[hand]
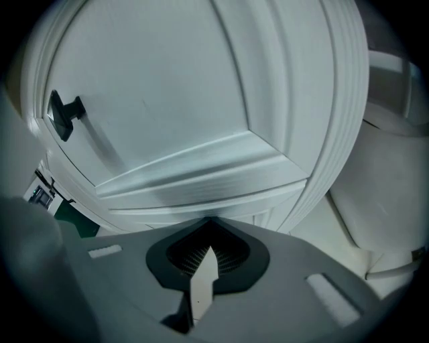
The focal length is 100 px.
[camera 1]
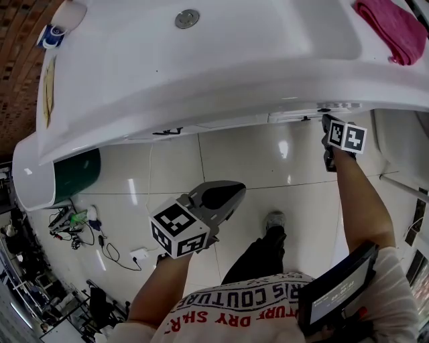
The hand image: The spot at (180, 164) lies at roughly 7.7 cm from the camera.
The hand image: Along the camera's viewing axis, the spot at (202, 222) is 9.4 cm out.
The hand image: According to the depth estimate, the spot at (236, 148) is 6.6 cm from the camera.
